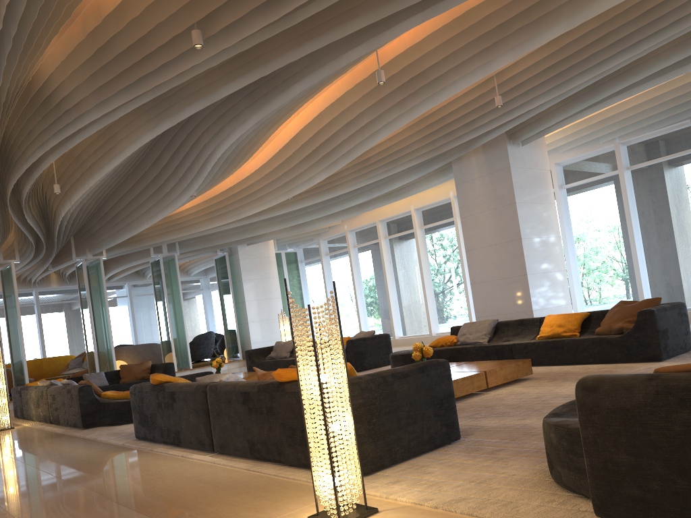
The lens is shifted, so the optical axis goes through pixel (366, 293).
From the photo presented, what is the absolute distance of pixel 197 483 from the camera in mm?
4026

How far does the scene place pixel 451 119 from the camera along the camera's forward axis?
30.4 ft

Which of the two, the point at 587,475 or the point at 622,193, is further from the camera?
the point at 622,193

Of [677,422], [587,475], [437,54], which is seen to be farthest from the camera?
[437,54]

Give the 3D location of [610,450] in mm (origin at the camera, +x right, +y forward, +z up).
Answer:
(923, 2263, -595)

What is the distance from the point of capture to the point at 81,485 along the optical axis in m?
4.49

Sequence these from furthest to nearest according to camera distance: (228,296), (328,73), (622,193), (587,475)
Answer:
(228,296), (622,193), (328,73), (587,475)

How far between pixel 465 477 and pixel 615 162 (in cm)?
1005

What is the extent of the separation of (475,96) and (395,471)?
6530 mm

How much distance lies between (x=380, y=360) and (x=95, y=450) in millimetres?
5424

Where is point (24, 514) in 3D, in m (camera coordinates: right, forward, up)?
(-2.22, 3.89, -1.43)

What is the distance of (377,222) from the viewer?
16.5 m

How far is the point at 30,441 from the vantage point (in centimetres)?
753

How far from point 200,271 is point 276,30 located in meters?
20.1

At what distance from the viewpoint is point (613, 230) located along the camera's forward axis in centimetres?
1175

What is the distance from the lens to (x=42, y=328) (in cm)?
2066

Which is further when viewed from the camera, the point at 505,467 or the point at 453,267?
the point at 453,267

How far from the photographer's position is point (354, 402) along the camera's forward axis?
3.53 metres

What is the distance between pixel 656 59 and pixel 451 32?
2911mm

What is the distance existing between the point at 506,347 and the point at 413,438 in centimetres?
434

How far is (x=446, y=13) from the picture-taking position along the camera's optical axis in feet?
20.9

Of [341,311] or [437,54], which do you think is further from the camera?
[341,311]

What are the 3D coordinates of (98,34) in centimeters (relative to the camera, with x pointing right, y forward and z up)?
(-254, 566, 245)
